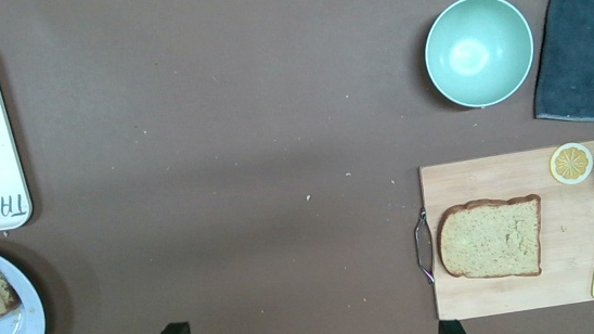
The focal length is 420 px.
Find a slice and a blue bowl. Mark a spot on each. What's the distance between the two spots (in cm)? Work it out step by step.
Slice: at (487, 238), depth ≈ 59.7 cm
Blue bowl: at (479, 46), depth ≈ 54.9 cm
Difference across the image ≈ 26.1 cm
Depth difference = 59.7 − 54.9 = 4.8 cm
Distance = √(difference across the image² + depth difference²) = √(26.1² + 4.8²) = 26.5 cm
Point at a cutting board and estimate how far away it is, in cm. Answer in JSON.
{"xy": [518, 174], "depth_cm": 58.1}
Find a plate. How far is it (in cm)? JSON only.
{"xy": [20, 330], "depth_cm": 61.1}
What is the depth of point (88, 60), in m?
0.566
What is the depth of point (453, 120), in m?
0.580
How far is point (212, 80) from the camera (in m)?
0.570
